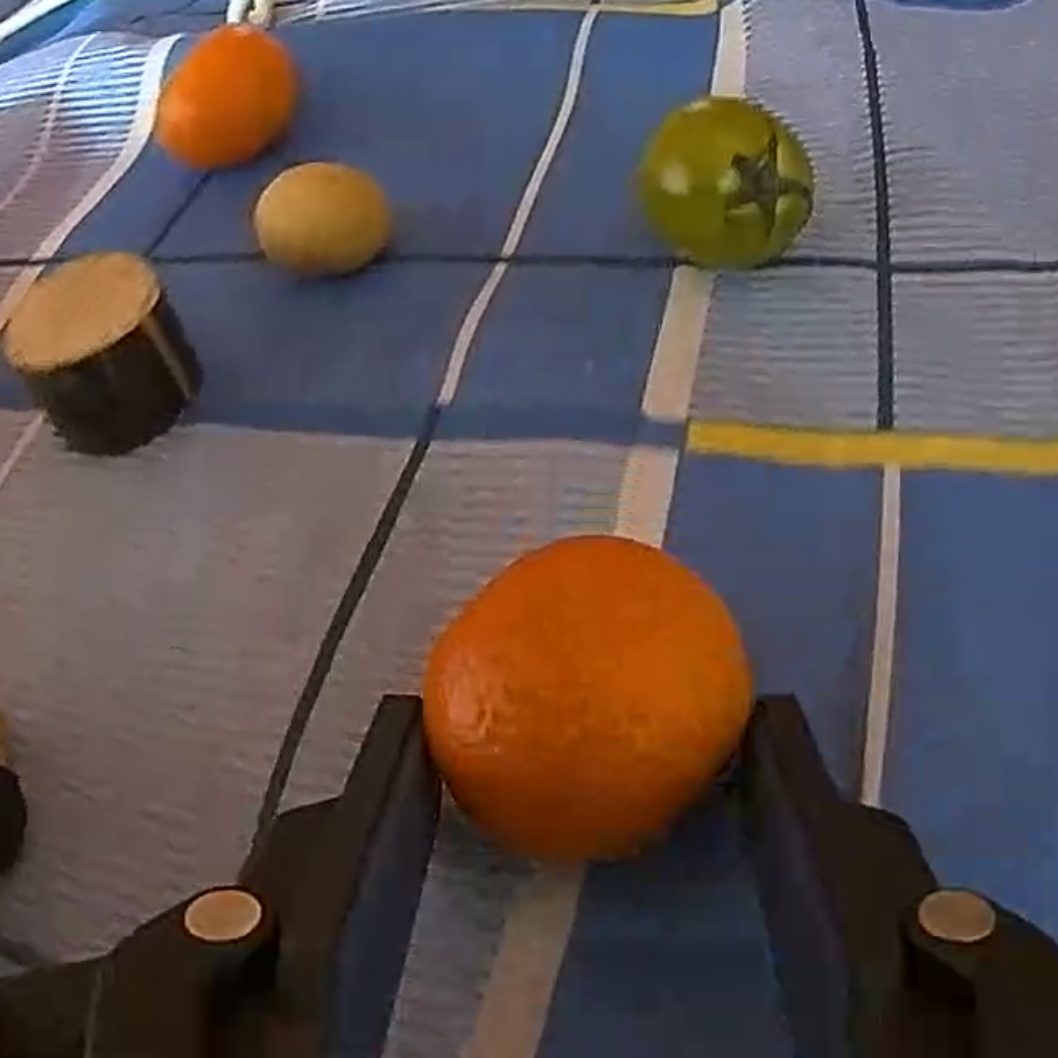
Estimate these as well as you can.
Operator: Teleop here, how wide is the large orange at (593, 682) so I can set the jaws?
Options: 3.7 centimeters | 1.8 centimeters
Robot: 3.7 centimeters
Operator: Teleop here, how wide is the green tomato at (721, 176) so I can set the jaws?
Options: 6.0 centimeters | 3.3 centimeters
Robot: 3.3 centimeters
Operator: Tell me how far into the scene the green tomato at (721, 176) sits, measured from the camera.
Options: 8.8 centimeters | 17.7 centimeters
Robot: 17.7 centimeters
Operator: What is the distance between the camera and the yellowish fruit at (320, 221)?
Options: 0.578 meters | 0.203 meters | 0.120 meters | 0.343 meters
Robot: 0.203 meters
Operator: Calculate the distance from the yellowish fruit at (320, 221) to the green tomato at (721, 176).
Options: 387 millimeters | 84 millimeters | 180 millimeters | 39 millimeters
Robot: 84 millimeters
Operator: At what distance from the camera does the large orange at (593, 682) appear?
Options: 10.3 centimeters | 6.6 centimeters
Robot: 10.3 centimeters
